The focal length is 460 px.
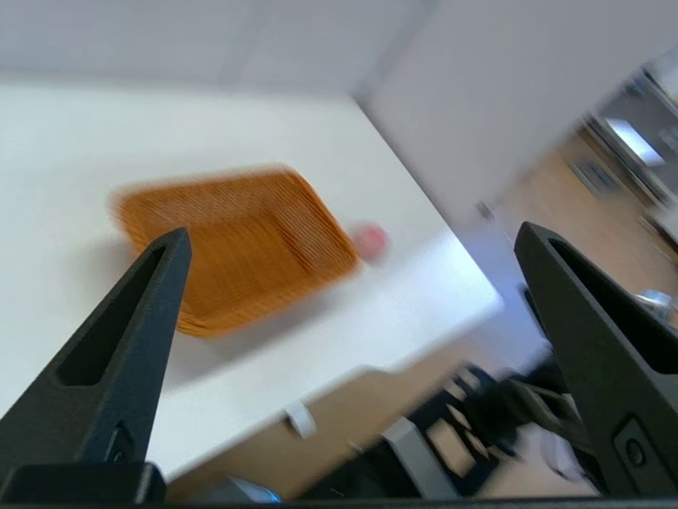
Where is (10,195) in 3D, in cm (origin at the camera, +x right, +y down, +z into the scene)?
(-37.8, -6.8, 51.0)

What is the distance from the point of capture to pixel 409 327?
756mm

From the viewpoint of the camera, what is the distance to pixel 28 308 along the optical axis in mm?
452

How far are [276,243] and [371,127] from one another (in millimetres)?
532

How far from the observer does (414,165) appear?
1.080 meters

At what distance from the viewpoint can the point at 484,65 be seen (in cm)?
92.7

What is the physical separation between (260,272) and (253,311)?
0.139 meters

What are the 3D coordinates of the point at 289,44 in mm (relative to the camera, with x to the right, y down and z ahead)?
(-91, -386, 837)

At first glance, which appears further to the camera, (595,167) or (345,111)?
(595,167)

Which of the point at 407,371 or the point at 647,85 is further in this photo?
the point at 647,85

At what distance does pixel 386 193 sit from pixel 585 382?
88.3 cm

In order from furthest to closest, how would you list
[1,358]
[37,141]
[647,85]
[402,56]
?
[647,85] → [402,56] → [37,141] → [1,358]

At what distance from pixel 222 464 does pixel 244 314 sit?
16.1 centimetres

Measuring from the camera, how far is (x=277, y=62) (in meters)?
0.860

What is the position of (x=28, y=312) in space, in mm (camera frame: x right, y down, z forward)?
(-317, 59, 451)

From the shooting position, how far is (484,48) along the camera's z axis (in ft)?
3.018

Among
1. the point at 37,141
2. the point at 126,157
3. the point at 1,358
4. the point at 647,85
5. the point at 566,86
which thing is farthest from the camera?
the point at 647,85

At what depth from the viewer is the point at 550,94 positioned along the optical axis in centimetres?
86.3

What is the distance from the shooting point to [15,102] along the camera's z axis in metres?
0.586

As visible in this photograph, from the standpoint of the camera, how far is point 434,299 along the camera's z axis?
0.840m

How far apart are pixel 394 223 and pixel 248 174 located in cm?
39.2

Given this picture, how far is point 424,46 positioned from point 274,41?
364mm
